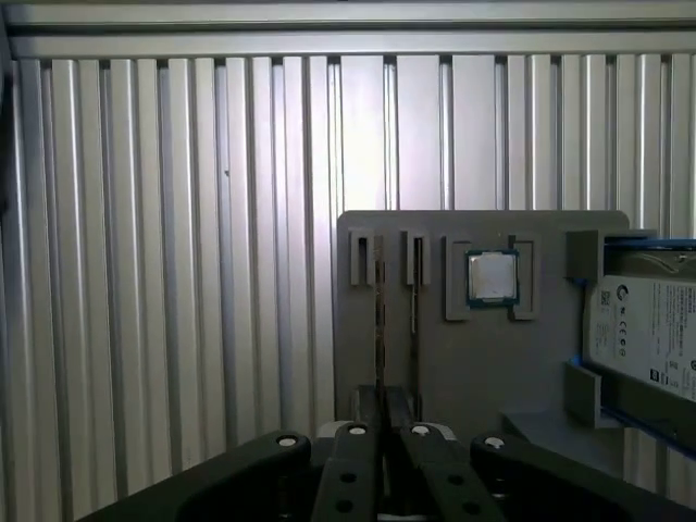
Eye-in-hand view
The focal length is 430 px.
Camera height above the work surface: 30 cm
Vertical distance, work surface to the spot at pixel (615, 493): 22 cm
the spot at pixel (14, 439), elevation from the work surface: 0 cm
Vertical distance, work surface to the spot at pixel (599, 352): 3 cm
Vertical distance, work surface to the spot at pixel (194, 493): 22 cm
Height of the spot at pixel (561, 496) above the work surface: 22 cm
